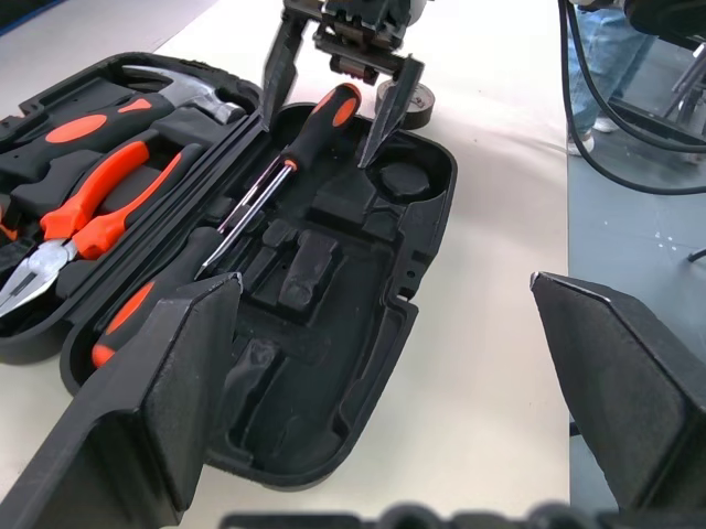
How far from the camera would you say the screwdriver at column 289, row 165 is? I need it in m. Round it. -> ~0.27 m
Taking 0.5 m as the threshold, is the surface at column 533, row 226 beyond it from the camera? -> no
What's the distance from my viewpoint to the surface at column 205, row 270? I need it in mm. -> ~230 mm
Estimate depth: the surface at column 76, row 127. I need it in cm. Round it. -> ~28 cm
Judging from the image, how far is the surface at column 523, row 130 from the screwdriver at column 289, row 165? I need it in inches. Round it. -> ~9 in
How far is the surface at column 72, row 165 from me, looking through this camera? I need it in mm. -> ~263 mm
